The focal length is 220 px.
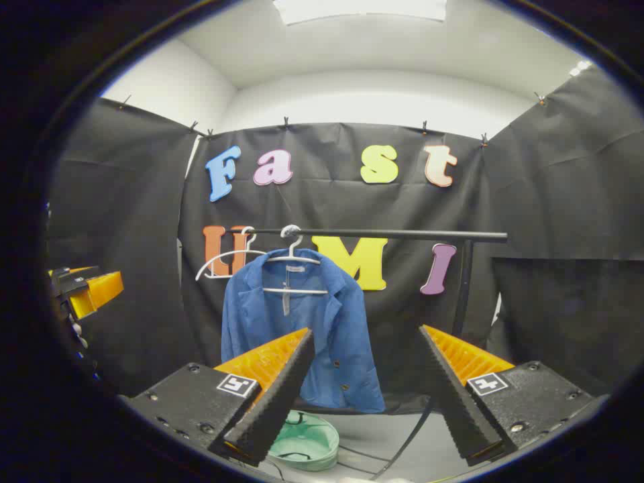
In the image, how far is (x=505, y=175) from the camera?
0.742 metres

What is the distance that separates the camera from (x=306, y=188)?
105.9cm

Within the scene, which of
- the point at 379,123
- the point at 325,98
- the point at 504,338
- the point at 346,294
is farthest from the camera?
the point at 325,98

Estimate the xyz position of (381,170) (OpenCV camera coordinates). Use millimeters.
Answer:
(296, -427, 1037)

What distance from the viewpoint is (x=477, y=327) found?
833 mm

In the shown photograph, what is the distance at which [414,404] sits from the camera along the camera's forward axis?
36.72 inches

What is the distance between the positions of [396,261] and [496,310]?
0.652 meters

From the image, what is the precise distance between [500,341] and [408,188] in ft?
3.504

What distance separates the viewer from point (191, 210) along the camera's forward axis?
3.410ft

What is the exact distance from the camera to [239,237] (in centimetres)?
101.6

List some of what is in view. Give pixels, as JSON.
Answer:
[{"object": "dark upright post", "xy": [463, 284]}]

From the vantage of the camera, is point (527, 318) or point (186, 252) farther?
point (186, 252)

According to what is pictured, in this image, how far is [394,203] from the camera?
3.343 ft

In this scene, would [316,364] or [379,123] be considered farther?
[379,123]

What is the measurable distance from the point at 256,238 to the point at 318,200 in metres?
0.372

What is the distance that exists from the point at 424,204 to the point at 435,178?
0.600 ft

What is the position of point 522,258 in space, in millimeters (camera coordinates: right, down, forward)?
(865, 81, 638)

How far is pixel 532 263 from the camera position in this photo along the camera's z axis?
0.573m
